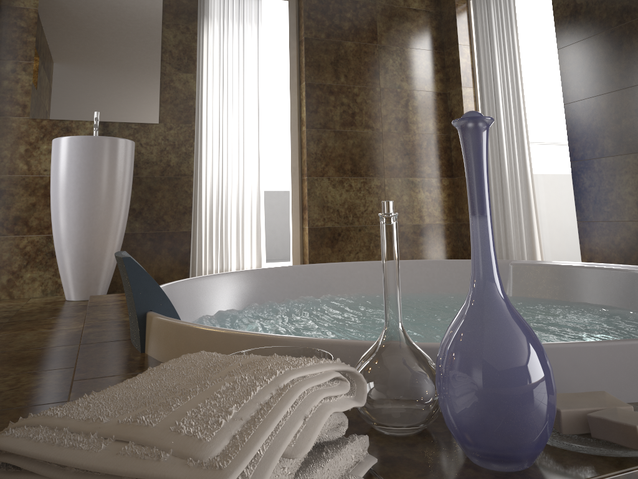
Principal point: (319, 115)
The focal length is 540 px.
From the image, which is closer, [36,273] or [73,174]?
[73,174]

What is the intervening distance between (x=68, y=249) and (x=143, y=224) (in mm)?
565

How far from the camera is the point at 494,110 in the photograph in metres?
3.88

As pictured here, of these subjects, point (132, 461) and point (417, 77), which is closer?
point (132, 461)

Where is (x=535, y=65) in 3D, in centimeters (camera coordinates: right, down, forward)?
(173, -40, 431)

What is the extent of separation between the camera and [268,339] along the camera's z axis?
0.92m

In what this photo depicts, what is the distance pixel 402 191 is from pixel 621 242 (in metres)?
1.61

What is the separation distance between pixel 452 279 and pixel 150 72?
7.78 ft

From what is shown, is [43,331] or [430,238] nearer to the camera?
[43,331]

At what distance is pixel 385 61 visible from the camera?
4.35m

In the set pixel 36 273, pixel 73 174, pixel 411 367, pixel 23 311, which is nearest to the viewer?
pixel 411 367

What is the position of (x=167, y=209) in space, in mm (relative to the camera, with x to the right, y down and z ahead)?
(-990, 617, 3527)

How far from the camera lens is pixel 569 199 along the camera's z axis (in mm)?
4078

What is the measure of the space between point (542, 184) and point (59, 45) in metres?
3.59

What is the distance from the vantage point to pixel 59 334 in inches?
80.7

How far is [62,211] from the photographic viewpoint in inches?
117

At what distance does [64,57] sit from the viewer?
3.46 metres

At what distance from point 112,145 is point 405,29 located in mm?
2524

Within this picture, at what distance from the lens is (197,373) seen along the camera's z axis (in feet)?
2.10

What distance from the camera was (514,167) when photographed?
12.0 feet

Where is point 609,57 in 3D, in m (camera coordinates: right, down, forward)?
(1.65, -0.33, 3.06)

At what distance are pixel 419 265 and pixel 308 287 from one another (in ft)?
1.76

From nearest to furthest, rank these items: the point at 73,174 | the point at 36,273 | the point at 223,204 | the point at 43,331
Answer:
the point at 43,331, the point at 73,174, the point at 36,273, the point at 223,204
